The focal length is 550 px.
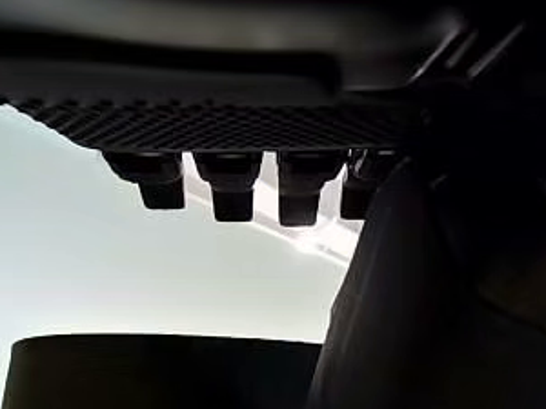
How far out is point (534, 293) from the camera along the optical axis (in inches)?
2.18

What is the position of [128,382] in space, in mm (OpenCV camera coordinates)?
(-31, 39, 115)

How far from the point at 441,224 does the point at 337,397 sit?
3.0cm

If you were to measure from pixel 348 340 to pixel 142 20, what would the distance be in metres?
0.047

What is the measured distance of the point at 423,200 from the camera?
2.47 inches

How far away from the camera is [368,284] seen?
0.072 meters

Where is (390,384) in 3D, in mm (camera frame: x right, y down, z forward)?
(14, 22, 64)

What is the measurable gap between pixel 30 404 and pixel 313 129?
0.094m

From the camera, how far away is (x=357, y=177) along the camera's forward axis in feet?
0.368

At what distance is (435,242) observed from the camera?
0.198 feet

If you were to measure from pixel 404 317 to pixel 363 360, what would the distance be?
0.034 ft

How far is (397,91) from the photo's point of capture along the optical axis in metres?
0.063

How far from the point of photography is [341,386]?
0.074 metres

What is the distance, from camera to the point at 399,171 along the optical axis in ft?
0.223

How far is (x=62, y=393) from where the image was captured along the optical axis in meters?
0.119

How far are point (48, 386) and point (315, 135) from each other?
87 mm

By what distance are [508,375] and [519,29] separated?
0.118 feet

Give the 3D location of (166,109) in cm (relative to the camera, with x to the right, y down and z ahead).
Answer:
(-1.4, -1.2, 7.5)
